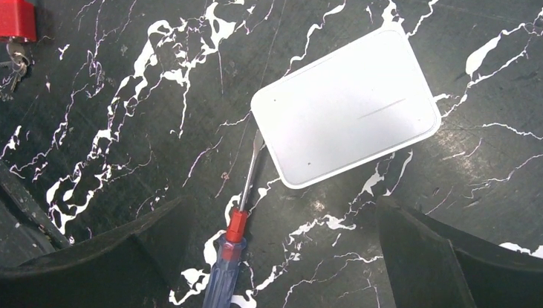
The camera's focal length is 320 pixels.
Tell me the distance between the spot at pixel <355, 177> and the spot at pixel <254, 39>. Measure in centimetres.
approximately 12.0 centimetres

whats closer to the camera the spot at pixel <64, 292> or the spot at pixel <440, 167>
the spot at pixel <64, 292>

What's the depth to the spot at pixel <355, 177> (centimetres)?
approximately 21.7 centimetres

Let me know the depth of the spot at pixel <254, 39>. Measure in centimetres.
approximately 23.2 centimetres

